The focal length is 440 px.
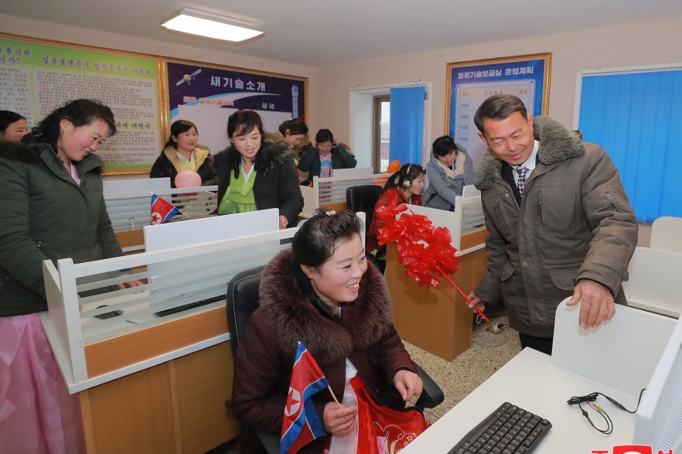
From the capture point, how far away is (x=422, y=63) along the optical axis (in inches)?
210

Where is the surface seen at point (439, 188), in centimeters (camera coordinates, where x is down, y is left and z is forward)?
(-33, -86, 377)

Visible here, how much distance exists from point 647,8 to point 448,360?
3.08 meters

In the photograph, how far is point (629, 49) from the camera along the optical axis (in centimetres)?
384

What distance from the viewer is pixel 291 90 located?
6.31 meters

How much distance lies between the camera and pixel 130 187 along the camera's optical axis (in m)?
3.31

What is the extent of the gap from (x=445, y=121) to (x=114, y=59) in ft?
12.1

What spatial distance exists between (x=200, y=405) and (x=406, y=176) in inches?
100

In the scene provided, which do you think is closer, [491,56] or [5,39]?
[5,39]

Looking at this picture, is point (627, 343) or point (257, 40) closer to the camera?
point (627, 343)

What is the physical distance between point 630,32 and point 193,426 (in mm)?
4515

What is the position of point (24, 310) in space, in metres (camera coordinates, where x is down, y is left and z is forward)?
(0.31, 1.19, 1.66)

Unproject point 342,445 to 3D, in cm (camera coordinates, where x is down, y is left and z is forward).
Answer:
(64, -1, 128)

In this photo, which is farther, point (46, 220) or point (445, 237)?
point (445, 237)

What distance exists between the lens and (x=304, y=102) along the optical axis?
21.3ft

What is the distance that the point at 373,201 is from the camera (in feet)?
14.7

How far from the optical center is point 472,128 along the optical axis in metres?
5.01

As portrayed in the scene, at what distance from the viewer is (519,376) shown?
1330mm

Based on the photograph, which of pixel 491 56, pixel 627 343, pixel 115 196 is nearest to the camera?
pixel 627 343

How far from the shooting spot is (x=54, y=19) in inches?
162

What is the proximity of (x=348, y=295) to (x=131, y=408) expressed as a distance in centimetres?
80

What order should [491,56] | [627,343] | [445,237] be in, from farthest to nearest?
1. [491,56]
2. [445,237]
3. [627,343]

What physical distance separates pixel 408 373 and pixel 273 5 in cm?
309
